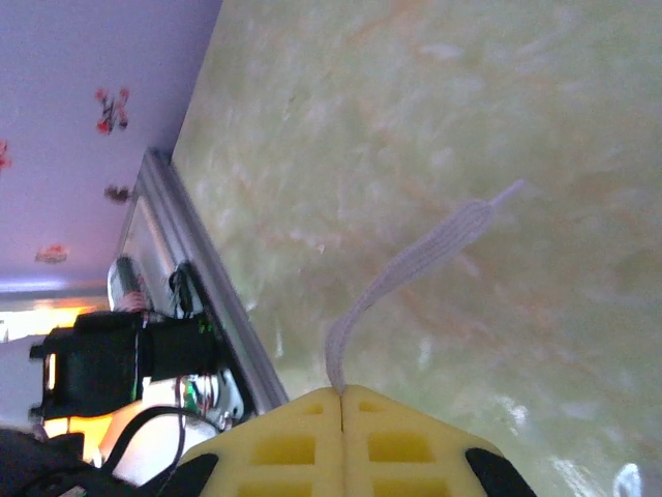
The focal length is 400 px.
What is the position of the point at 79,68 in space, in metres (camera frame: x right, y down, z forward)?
(-0.305, -0.216, 0.477)

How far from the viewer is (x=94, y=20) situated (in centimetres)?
45.3

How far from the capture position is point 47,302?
638 millimetres

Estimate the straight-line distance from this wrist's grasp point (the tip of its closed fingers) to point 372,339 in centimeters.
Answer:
17.8

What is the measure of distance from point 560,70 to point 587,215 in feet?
0.227

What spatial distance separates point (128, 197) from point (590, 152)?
0.630m

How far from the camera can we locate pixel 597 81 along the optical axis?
6.87 inches

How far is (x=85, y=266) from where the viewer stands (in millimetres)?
680

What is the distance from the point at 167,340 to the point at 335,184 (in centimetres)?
22.4

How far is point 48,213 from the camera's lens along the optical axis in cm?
58.3

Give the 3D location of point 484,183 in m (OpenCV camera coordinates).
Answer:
(0.080, -0.035, 0.212)

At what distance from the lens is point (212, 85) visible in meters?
0.443

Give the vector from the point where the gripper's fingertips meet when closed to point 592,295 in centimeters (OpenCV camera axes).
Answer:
(11.1, -1.6, 8.2)

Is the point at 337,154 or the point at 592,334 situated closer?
the point at 592,334

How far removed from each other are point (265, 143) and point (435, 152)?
0.596 ft

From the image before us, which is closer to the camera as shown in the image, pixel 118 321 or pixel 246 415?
pixel 118 321

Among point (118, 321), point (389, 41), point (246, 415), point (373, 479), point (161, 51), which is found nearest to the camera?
point (373, 479)

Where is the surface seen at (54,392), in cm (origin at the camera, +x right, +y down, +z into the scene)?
(-21.7, 11.1, 30.9)

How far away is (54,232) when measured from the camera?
607 mm

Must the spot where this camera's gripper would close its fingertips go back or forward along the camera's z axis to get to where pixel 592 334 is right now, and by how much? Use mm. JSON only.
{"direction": "forward", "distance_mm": 82}

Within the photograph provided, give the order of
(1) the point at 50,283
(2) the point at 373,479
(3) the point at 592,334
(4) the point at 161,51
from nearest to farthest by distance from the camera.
(2) the point at 373,479 < (3) the point at 592,334 < (4) the point at 161,51 < (1) the point at 50,283

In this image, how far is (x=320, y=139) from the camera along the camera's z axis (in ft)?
1.015

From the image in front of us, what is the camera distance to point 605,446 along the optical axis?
170 mm

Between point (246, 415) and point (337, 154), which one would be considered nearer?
point (337, 154)

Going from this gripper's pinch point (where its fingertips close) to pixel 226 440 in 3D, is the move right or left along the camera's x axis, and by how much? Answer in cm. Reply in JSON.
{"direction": "left", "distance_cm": 2.0}

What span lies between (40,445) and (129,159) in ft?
1.696

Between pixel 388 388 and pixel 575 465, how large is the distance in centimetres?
10.8
